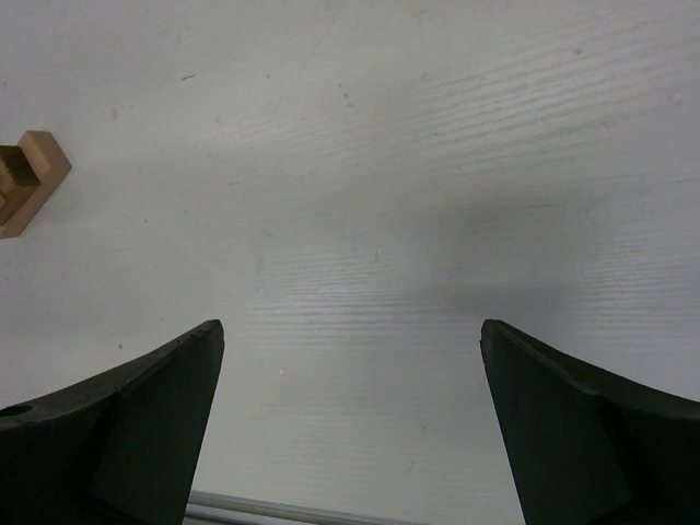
Prompt: Find out if point x=30, y=395 is farther than 54 cm from the camera
(Y/N)
Response: N

Prompt: Looking at this photo, what's the depth of point x=171, y=214? Report lengths in cm. Tell me briefly.
Response: In camera coordinates, point x=171, y=214 has a depth of 25.6 cm.

Prompt: which of point x=610, y=393 and point x=314, y=50 does the camera see from farther away
Answer in a sentence.
Response: Of point x=610, y=393 and point x=314, y=50, the one farther from the camera is point x=314, y=50.

Prompt: If you stretched a string from point x=397, y=32 straight to point x=314, y=50, how long would it be? Report lengths in cm. Tell me briefly.
Response: Between point x=397, y=32 and point x=314, y=50, the distance is 4.1 cm.

Prompt: How far away does point x=346, y=106 sit from the point where this was shot? Report lengths in cm. Answer in a sentence.
Response: The distance from the camera to point x=346, y=106 comes out to 20.0 cm.

Prompt: Range to point x=373, y=62? Report lengths in cm. Answer in a sentence.
Response: Seen from the camera, point x=373, y=62 lies at a depth of 19.1 cm.

